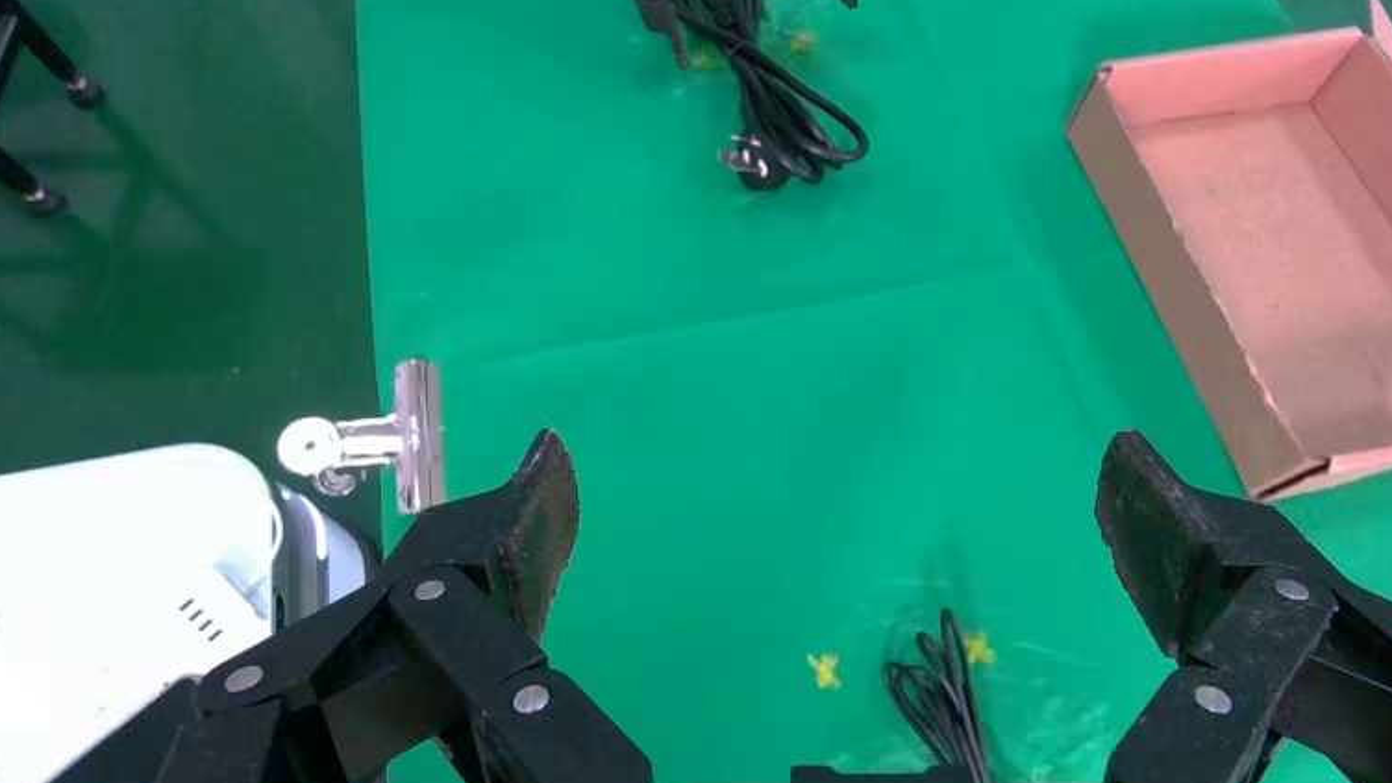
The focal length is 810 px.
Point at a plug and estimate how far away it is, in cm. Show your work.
Pixel: (761, 173)
Endpoints: (735, 142), (778, 188)
Span in the image = √((778 - 735)² + (188 - 142)²) = 63 px
True span ≈ 3.3 cm
Depth = focal length × true span / span in the image = 810 × 3.3 / 63 = 42.4 cm
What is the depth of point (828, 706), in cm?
33.6
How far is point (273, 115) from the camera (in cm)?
136.0
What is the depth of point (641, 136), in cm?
45.0
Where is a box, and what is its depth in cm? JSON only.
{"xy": [1350, 276], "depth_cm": 45.4}
